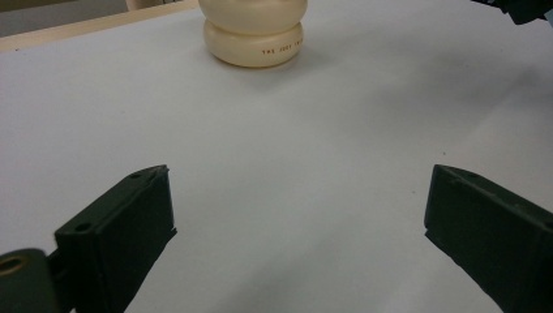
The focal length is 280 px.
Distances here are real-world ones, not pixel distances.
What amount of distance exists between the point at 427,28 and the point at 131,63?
38.0 cm

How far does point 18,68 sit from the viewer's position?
259 millimetres

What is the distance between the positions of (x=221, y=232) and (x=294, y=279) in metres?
0.047

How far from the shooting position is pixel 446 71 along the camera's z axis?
0.306 meters

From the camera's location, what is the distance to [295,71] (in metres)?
0.285

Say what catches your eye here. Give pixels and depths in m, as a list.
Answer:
- jar (253, 29): 0.248 m

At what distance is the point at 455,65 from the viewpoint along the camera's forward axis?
0.315m

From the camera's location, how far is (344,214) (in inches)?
6.77

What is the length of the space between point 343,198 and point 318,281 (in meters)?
0.056

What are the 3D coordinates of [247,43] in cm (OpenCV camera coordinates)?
(-2.7, -10.4, 25.9)

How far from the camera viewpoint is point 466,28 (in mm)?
399

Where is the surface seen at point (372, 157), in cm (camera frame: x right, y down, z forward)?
(7.0, 0.0, 20.7)

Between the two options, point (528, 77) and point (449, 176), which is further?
point (528, 77)

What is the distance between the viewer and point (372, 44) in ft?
1.113

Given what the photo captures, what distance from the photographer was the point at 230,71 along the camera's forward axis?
0.278 metres

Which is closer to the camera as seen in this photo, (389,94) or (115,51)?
(389,94)

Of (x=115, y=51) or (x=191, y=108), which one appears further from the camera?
(x=115, y=51)

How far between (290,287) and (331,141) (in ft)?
0.373
